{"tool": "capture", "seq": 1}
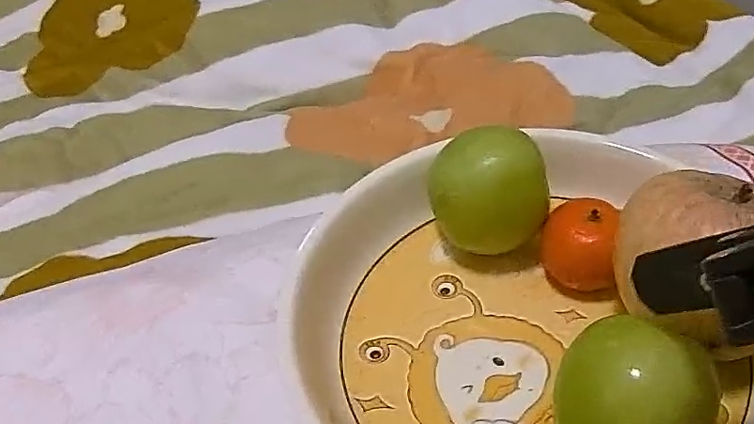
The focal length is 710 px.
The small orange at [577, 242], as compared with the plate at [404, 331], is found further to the right in the image.
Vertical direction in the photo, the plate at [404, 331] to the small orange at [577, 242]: up.
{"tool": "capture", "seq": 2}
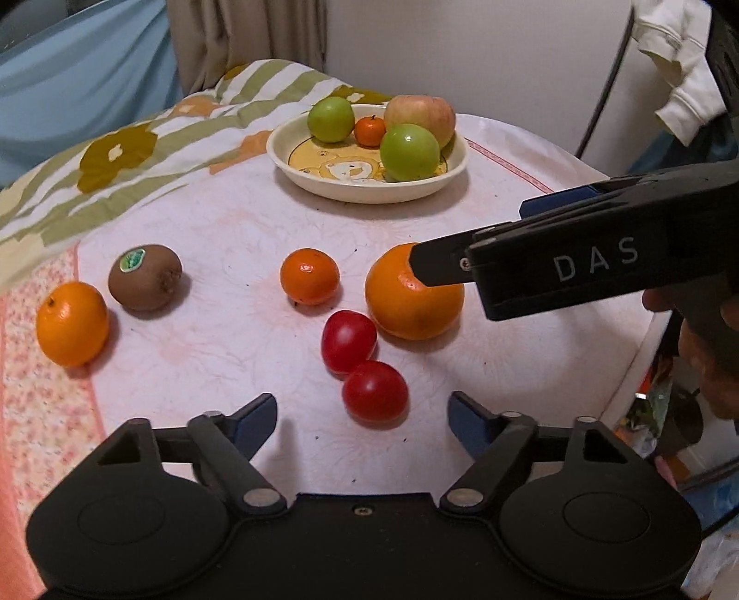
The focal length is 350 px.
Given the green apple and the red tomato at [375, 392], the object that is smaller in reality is the red tomato.
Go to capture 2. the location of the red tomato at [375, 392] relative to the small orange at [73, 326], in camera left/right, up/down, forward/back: 7.6 inches to the right, 1.2 inches down and 0.0 inches forward
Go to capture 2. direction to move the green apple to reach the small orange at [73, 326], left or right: left
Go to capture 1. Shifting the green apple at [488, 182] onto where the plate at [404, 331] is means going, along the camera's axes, 1.3 inches to the left, 2.3 inches down and 0.3 inches forward.
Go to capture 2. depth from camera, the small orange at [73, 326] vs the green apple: closer
